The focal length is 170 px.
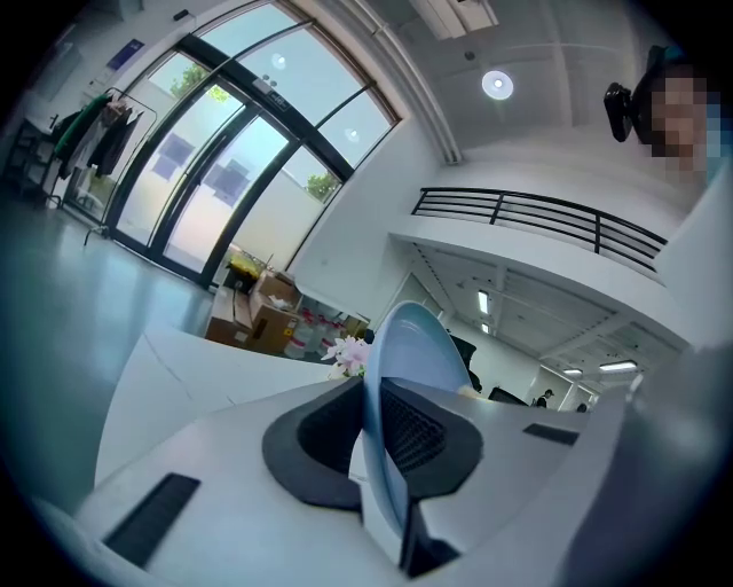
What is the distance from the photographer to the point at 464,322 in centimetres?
561.2

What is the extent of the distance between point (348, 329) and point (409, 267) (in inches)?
81.48

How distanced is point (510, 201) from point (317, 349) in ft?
12.19

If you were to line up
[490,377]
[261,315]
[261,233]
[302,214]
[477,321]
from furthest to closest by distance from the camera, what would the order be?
[477,321] → [490,377] → [302,214] → [261,233] → [261,315]

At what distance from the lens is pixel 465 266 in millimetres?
3132

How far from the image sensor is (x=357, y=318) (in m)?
2.63

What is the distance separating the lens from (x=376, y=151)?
2452 mm

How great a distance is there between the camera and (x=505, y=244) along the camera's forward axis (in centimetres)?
179.9

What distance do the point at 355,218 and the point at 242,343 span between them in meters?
2.32

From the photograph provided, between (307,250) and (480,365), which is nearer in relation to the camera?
(307,250)

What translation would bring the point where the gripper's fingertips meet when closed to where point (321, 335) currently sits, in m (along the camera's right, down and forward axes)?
(-0.629, 0.535, 2.178)

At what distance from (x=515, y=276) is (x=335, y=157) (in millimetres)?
3458

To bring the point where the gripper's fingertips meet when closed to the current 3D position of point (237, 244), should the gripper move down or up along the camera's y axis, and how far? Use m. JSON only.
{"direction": "up", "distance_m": 0.693}

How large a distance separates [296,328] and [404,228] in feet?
7.97

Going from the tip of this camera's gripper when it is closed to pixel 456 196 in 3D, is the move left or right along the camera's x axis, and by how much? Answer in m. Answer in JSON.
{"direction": "right", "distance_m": 1.614}

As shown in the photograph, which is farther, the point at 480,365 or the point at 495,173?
the point at 480,365

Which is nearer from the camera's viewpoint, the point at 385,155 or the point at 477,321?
the point at 385,155

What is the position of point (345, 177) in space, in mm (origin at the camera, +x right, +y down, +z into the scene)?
(-346, -1869, 2492)

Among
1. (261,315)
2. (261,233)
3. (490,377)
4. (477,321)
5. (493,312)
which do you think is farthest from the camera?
(477,321)

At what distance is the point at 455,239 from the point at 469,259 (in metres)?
0.82

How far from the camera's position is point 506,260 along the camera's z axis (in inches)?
70.96

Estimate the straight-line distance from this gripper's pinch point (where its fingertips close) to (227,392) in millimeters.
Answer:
362

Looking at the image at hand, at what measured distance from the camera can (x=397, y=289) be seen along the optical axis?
389.5cm

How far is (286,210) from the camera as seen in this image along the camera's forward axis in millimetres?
2229

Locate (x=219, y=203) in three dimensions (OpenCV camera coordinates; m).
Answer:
(-1.830, -1.106, 1.624)

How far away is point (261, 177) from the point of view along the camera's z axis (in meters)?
1.81

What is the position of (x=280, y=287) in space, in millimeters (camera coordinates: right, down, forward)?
(-1053, -63, 1976)
